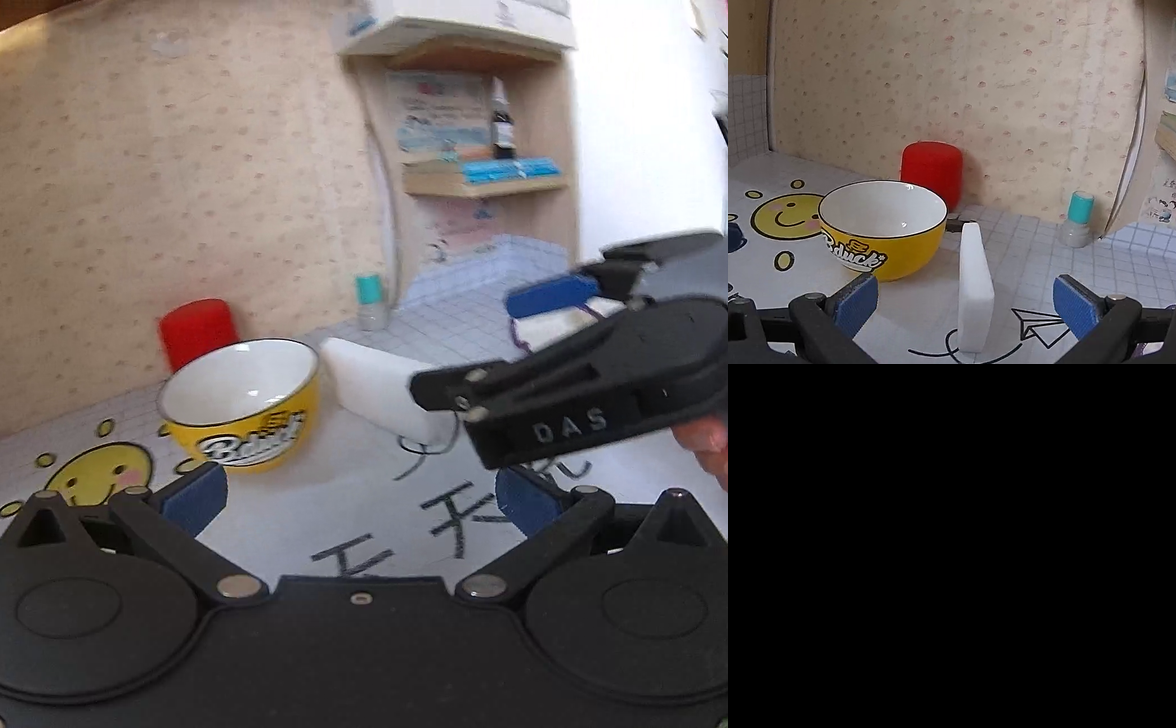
<question>How far back from the lens is the small teal-capped bottle at [1077, 221]? Measure in mm.</question>
<answer>Approximately 372 millimetres</answer>
<question>What's the camera's distance to the white sponge block at [976, 292]? Measure in mm.</question>
<answer>Approximately 210 millimetres</answer>
<question>Next: the spot at [860, 200] or the red cup at [932, 166], which is closer to the camera?</question>
<answer>The spot at [860, 200]</answer>
<question>How far does the spot at [1131, 79] sit from the white sponge block at [976, 292]? Measure in mm.</question>
<answer>Approximately 297 millimetres</answer>
